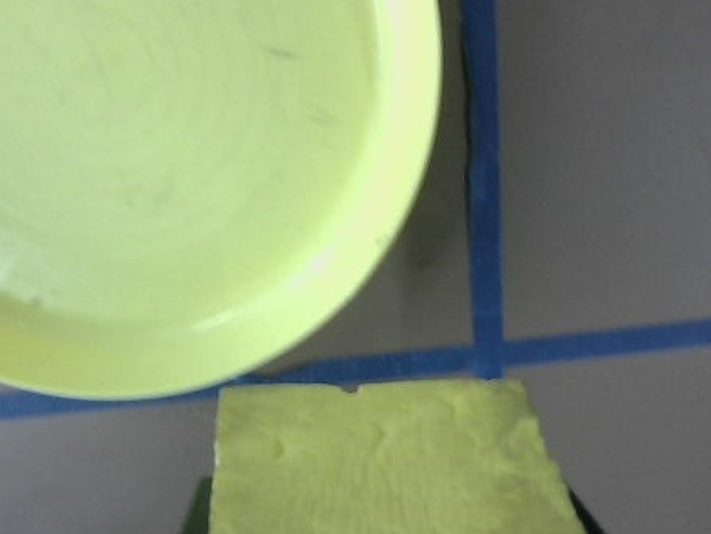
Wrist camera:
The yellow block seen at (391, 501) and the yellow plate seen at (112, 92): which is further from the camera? The yellow plate
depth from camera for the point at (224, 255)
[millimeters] 223 mm
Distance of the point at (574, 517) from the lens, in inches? 5.1 in
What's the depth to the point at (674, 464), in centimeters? 27.5 cm
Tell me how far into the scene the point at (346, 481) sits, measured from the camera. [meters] 0.135 m
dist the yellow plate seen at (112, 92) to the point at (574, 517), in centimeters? 15.9 cm
